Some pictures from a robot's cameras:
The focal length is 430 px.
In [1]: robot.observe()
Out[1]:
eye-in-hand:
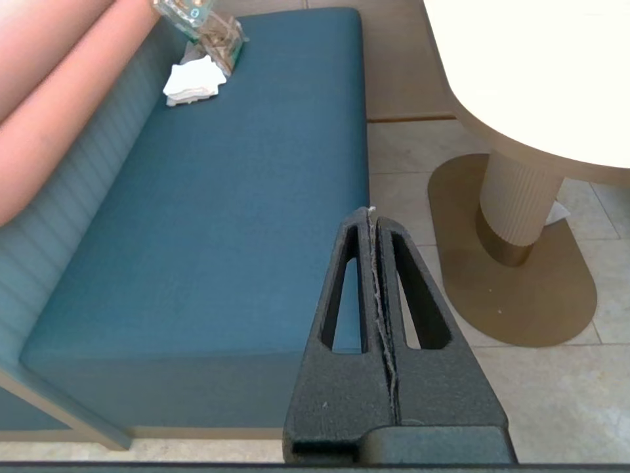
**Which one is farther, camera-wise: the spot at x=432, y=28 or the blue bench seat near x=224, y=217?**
the blue bench seat near x=224, y=217

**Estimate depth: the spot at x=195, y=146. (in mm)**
917 mm

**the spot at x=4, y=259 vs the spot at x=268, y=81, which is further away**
the spot at x=268, y=81

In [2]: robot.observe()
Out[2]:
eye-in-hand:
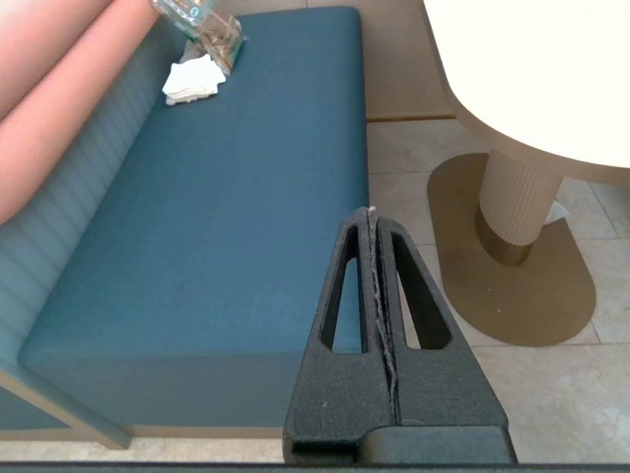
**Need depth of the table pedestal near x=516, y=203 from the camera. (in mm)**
1020 mm

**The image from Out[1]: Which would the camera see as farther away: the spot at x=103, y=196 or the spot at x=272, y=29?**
the spot at x=272, y=29

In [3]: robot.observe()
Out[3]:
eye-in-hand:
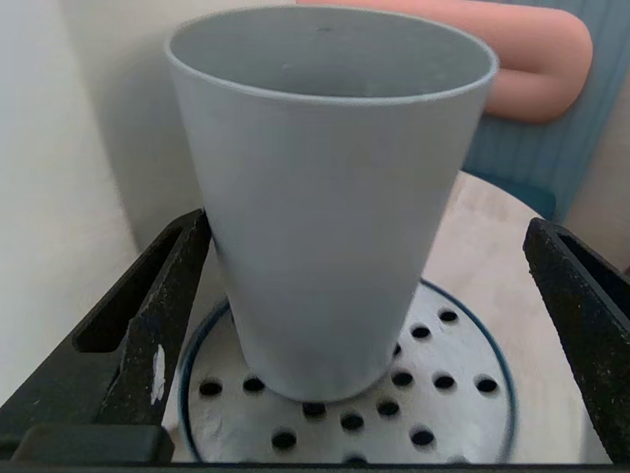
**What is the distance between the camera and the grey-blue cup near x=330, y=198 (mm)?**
95 mm

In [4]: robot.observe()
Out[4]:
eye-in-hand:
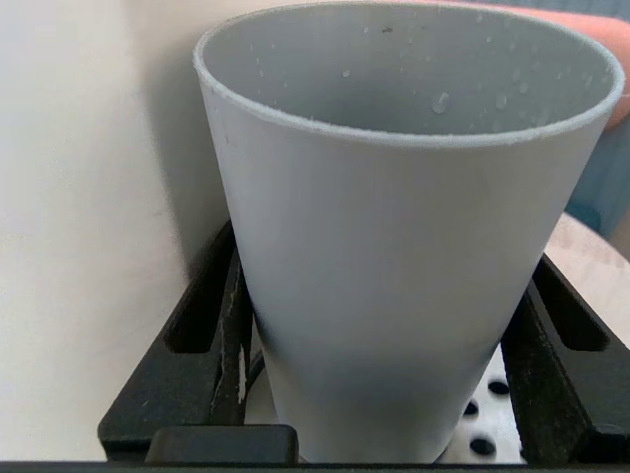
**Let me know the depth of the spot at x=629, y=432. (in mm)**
67 mm

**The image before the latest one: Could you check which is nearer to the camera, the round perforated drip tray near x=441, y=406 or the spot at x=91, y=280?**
the spot at x=91, y=280

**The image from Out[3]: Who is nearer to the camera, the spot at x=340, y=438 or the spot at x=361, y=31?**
the spot at x=361, y=31

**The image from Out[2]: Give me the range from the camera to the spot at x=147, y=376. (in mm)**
652 mm

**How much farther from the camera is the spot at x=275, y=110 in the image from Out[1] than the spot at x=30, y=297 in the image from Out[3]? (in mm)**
831 mm

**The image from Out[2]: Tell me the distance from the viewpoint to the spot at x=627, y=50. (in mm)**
457 mm

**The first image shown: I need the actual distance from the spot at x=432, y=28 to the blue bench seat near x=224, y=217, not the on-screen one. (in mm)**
444 mm

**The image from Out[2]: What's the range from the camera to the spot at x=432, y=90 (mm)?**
1555 mm

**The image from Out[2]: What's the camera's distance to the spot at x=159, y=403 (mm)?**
751 mm

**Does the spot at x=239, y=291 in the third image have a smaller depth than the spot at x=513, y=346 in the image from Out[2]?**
yes

